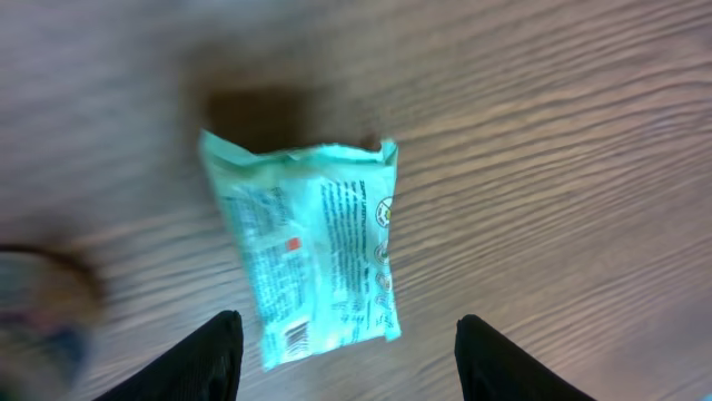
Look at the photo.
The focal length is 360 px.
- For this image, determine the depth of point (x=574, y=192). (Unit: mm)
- 228 mm.
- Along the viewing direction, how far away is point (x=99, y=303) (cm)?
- 16.5 cm.
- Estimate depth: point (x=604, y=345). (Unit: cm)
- 30.6 cm.
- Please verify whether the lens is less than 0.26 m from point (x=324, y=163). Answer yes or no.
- Yes.
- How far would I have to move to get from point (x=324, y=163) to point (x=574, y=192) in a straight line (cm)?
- 17.6 cm.
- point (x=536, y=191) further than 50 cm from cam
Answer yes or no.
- No.
